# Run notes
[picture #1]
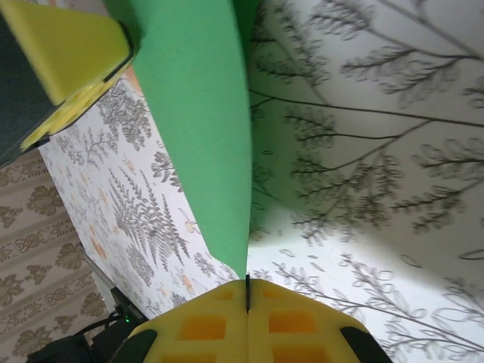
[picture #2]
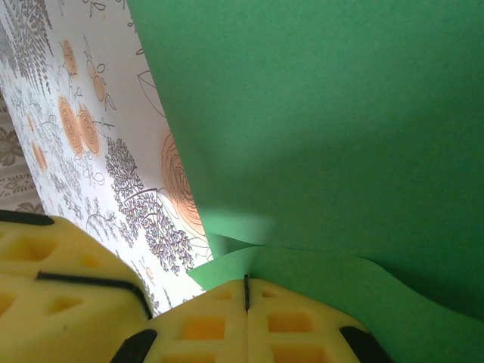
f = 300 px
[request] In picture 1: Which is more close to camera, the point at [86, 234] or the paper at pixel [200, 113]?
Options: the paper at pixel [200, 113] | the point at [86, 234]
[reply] the paper at pixel [200, 113]
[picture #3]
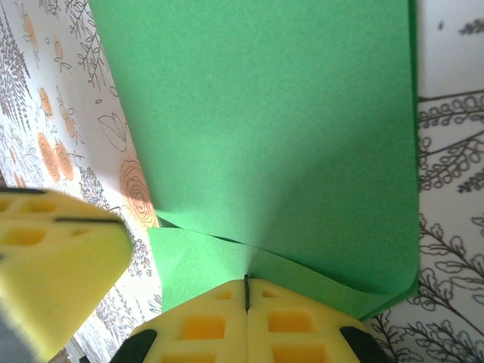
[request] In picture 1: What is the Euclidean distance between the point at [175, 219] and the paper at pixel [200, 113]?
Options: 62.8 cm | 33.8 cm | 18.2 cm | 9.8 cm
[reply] 9.8 cm
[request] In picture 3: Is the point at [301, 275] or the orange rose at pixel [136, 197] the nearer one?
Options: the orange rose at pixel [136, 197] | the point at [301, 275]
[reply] the point at [301, 275]
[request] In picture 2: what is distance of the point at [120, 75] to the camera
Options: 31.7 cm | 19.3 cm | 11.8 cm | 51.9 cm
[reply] 11.8 cm
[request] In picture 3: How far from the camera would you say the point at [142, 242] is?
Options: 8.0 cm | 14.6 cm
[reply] 14.6 cm
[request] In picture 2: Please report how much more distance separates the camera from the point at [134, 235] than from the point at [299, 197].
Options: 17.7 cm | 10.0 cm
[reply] 10.0 cm
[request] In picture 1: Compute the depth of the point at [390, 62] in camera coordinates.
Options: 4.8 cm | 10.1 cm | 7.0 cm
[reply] 7.0 cm
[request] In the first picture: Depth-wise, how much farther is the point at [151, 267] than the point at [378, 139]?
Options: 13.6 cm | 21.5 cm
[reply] 21.5 cm
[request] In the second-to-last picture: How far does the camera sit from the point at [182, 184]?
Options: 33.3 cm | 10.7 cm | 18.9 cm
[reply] 10.7 cm
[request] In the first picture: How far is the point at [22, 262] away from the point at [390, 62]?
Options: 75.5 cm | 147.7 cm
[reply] 75.5 cm
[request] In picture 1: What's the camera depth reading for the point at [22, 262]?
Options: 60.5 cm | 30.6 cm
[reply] 60.5 cm
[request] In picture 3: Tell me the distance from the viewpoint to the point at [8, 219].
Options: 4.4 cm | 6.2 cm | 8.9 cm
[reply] 8.9 cm
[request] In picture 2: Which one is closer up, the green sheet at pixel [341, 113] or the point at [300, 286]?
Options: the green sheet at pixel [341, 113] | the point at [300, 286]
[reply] the green sheet at pixel [341, 113]
